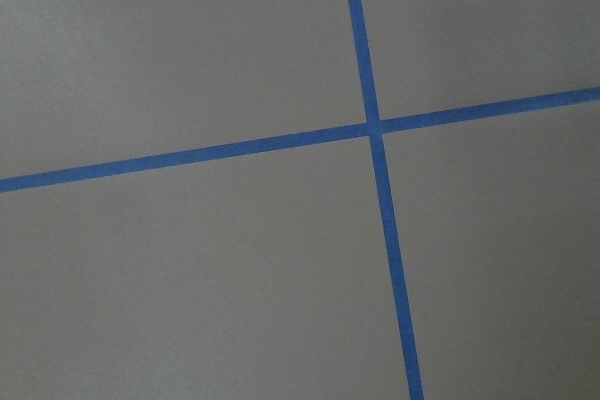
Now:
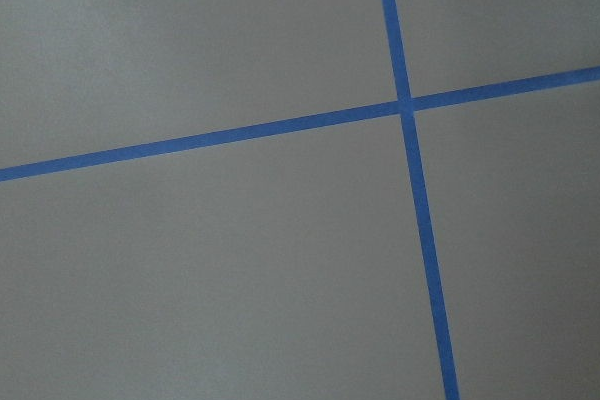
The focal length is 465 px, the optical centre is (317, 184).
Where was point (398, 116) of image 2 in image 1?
[367, 138]
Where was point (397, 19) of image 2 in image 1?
[367, 40]
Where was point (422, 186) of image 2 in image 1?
[390, 209]
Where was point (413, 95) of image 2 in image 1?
[382, 118]
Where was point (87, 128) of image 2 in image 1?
[46, 145]
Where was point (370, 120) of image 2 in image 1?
[339, 142]
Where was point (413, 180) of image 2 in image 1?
[381, 202]
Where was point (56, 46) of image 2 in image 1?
[13, 58]
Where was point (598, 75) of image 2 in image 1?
[563, 101]
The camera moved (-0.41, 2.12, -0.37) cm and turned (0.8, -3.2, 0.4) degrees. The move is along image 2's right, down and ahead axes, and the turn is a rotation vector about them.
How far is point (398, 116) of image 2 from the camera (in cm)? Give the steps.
Match in image 1: (367, 138)
Lens distortion: small
With the camera's turn undone = (367, 138) rotated by (-0.8, 3.2, -0.4) degrees = (393, 144)
Parallax in y = 144 − 116 = 28 px
Pixels from centre = 144 − 184 = -40 px
Depth = (focal length × move down − pixels from centre × move ahead) ÷ parallax = (465 × 2.12 − (-40) × (-0.37)) ÷ 28 = (985.8 − 14.8) ÷ 28 = 971 ÷ 28 = 34.7 cm
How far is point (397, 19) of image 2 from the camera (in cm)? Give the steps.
Match in image 1: (367, 40)
Lens distortion: small
With the camera's turn undone = (367, 40) rotated by (-0.8, 3.2, -0.4) degrees = (392, 46)
Parallax in y = 46 − 19 = 27 px
Pixels from centre = 46 − 184 = -138 px
Depth = (focal length × move down − pixels from centre × move ahead) ÷ parallax = (465 × 2.12 − (-138) × (-0.37)) ÷ 27 = (985.8 − 51.06) ÷ 27 = 934.74 ÷ 27 = 34.6 cm
